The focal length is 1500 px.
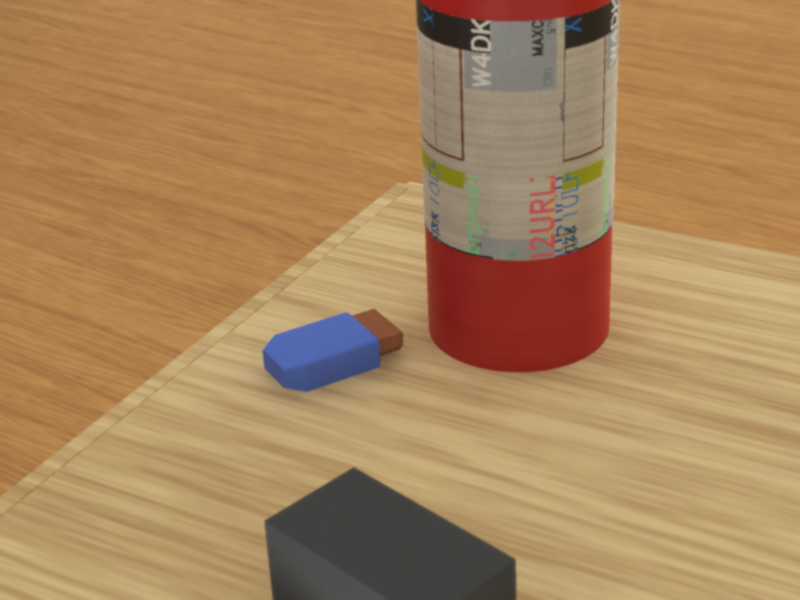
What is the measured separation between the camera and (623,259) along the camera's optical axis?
1.761 ft

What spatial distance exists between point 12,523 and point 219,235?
2.687 meters

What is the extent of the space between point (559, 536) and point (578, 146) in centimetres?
11.6

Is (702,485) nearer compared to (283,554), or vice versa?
(283,554)

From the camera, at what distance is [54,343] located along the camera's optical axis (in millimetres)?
2725

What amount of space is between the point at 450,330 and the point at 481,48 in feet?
0.321

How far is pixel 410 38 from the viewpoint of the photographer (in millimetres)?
4092

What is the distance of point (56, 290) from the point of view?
9.525 feet

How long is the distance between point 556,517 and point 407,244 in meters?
0.172

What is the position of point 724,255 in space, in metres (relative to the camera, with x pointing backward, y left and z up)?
(-0.536, -0.116, 0.016)

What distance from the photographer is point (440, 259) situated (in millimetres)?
469

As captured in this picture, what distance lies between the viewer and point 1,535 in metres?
0.411

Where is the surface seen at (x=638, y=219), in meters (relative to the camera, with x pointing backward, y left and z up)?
(-3.066, -0.488, 0.165)

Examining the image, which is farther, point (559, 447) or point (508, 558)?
point (559, 447)

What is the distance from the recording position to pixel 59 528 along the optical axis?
413 millimetres

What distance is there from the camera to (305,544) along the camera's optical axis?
1.124ft
